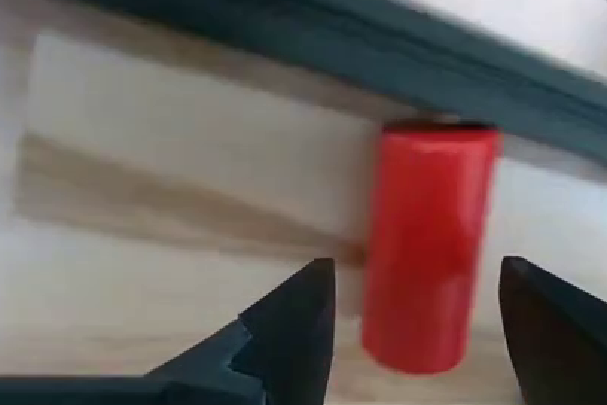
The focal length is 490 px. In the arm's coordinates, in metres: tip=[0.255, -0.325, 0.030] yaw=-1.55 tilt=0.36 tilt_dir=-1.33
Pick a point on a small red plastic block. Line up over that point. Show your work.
Small red plastic block: at (429, 246)
Going straight down, the gripper lands at: (397, 265)
Error right in the picture ~ 0.007 m
Error up in the picture ~ 0.005 m
Picture right, in the arm's axes = (cos(yaw), sin(yaw)) = (cos(-1.55), sin(-1.55)) = (0.021, -1.000)
Picture up, in the arm's axes = (-sin(yaw), cos(yaw)) = (1.000, 0.021)
Move = error right * picture right + error up * picture up = 0.007 * (0.021, -1.000) + 0.005 * (1.000, 0.021) = (0.005, -0.007) m
Target = tip + move = (0.255, -0.325) + (0.005, -0.007) = (0.260, -0.332) m
Length of the move = sqrt(0.005**2 + (-0.007)**2) = 0.009 m
Lined up to begin with (within 0.02 m)? 0.009 < 0.02, so yes
